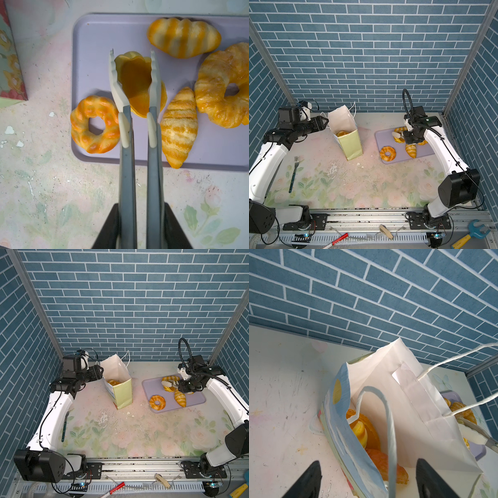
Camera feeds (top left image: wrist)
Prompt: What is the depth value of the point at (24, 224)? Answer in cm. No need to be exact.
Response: about 33 centimetres

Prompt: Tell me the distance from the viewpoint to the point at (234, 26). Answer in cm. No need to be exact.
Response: about 25 centimetres

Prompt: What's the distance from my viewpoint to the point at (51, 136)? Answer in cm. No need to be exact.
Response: about 32 centimetres

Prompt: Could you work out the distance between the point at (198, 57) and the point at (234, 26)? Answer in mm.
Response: about 83 millimetres

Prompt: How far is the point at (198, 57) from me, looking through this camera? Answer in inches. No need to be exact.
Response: about 10 inches

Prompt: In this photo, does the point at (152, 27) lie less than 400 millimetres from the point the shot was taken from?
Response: yes

